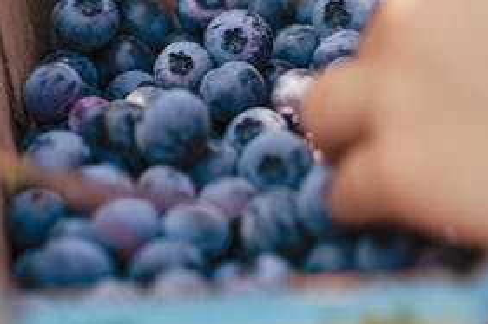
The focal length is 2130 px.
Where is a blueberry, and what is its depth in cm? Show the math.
Location: (63, 264)
Edge pixels: (14, 271), (112, 259)
Size in the image = √((112 − 14)² + (271 − 259)²) = 99 px
True size ≈ 2.1 cm
Depth = focal length × true size / size in the image = 2130 × 2.1 / 99 = 45.2 cm
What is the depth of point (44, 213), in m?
0.471
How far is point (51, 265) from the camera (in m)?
0.455
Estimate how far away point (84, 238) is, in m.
0.461
